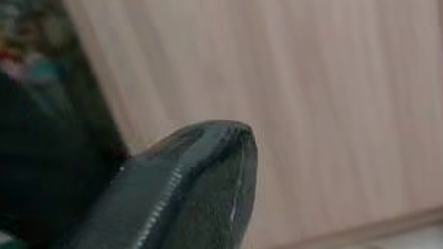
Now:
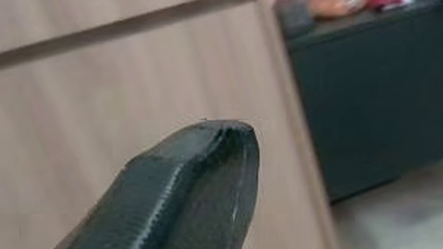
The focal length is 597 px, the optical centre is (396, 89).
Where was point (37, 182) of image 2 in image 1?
[231, 42]
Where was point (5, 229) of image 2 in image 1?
[201, 79]
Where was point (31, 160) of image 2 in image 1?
[230, 22]
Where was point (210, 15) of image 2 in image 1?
out of view
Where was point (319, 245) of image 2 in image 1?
out of view
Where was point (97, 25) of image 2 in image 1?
out of view
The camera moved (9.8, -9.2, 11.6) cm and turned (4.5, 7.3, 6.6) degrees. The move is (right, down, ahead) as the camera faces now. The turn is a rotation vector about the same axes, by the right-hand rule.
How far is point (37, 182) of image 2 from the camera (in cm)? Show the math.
Match in image 1: (231, 42)
Lens distortion: small
Corrected for the turn = (231, 42) rotated by (-4.5, -7.3, -6.6) degrees = (144, 112)
Disparity in x = 144 - 37 = 107 px
Pixels from centre = 144 - 396 = -252 px
Depth = (focal length · move right - pixels from centre · move ahead) / disparity = (597 · 9.8 - (-252) · 11.6) / 107 = (5850.6 - (-2923.2)) / 107 = 8773.8 / 107 = 82.0 cm
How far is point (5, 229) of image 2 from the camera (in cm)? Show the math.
Match in image 1: (201, 79)
Lens distortion: small
Corrected for the turn = (201, 79) rotated by (-4.5, -7.3, -6.6) degrees = (115, 155)
Disparity in x = 115 - 5 = 110 px
Pixels from centre = 115 - 396 = -281 px
Depth = (focal length · move right - pixels from centre · move ahead) / disparity = (597 · 9.8 - (-281) · 11.6) / 110 = (5850.6 - (-3259.6)) / 110 = 9110.2 / 110 = 82.8 cm
